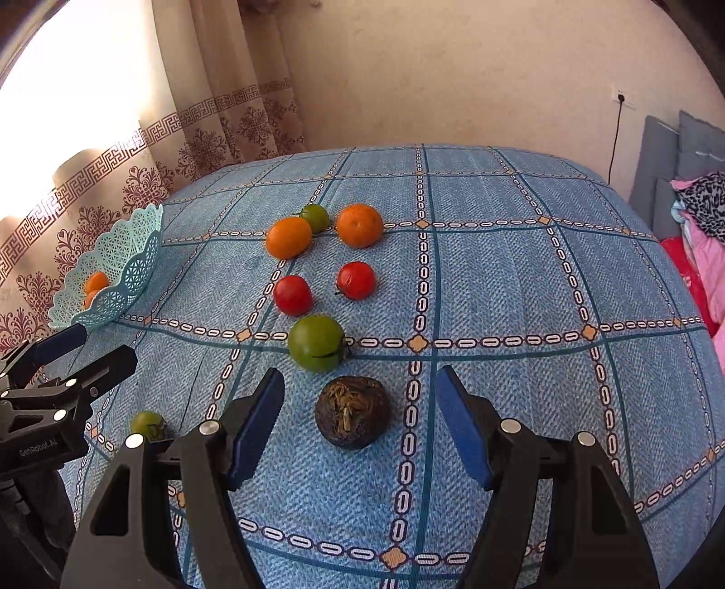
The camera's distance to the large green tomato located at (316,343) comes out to 0.15 m.
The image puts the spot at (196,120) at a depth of 0.53 m.
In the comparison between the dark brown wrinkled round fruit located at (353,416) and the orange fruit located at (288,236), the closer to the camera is the dark brown wrinkled round fruit.
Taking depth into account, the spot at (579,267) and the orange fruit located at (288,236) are 0.26 m apart.
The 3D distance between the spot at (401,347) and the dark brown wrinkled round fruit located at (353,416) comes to 0.06 m.
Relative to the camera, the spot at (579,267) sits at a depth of 0.18 m.
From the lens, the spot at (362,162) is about 0.39 m away.
